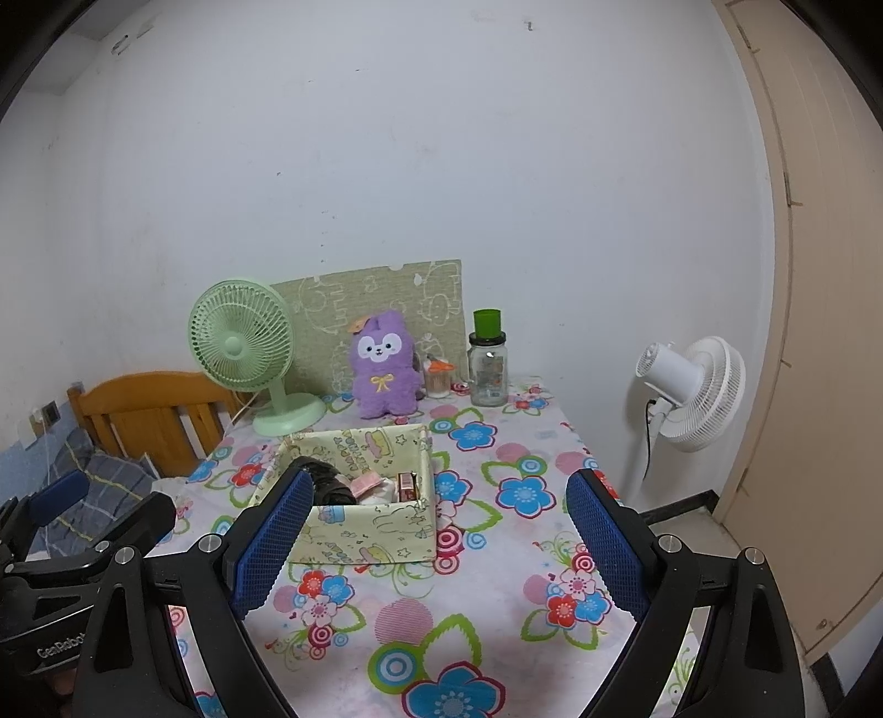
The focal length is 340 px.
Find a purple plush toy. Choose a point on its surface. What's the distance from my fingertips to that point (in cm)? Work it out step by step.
Where the fingertips would meet: pixel (441, 472), depth ≈ 12.9 cm
Purple plush toy: pixel (381, 355), depth ≈ 67.2 cm
Ahead = object depth - fingertip depth = 67.2 - 12.9 = 54.3 cm
Right of the fingertips ≈ -11.5 cm
Down from the fingertips ≈ -8.3 cm
Distance = sqrt(ahead^2 + right^2 + down^2) = sqrt(54.3^2 + (-11.5)^2 + (-8.3)^2) = 56.1 cm
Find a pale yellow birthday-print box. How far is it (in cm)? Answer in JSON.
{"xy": [391, 532], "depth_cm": 31.8}
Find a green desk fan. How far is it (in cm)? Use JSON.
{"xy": [240, 332], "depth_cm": 51.0}
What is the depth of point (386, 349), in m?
0.678
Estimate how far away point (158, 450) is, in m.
0.827
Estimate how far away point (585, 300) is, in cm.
74.5
